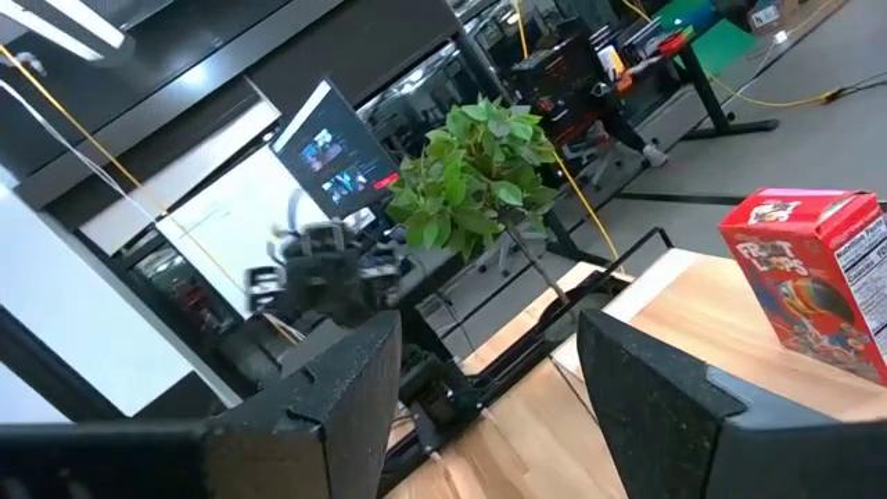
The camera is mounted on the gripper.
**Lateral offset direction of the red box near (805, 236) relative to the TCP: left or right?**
Right

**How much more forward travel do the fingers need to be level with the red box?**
14.4 cm

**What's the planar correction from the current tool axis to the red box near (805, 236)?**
Right by 19.0 cm and down by 2.6 cm

